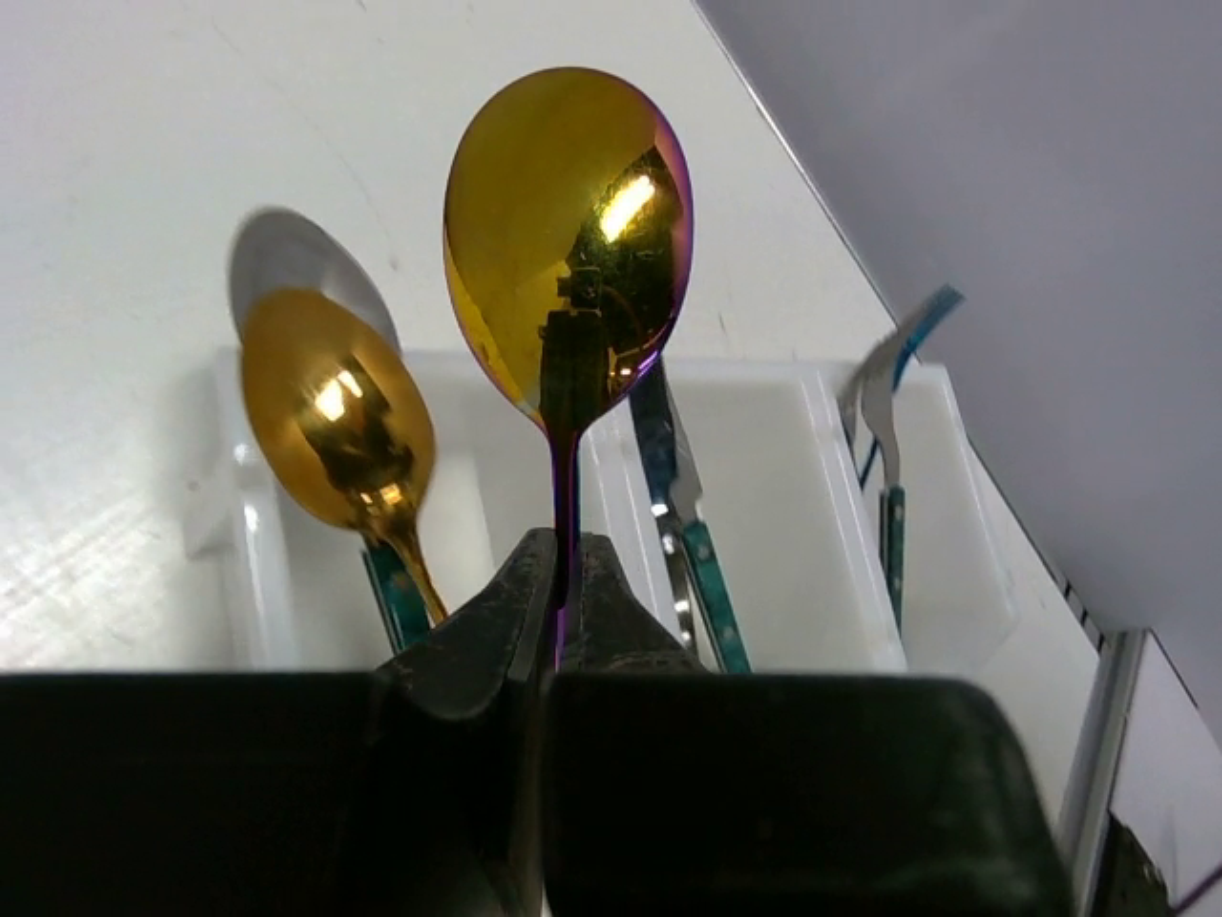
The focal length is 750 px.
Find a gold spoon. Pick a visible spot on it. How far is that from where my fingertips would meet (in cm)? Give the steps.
Where the fingertips would meet: pixel (569, 550), depth ≈ 14.9 cm
Gold spoon: pixel (340, 425), depth ≈ 19.2 cm
Forward = object depth − fingertip depth = 19.2 − 14.9 = 4.3 cm
Right of the fingertips ≈ -6.0 cm
Down from the fingertips ≈ -2.7 cm
Total distance = √(forward² + right² + down²) = √(4.3² + (-6.0)² + (-2.7)²) = 7.9 cm
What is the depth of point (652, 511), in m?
0.26
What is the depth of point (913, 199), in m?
0.56
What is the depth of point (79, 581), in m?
0.22
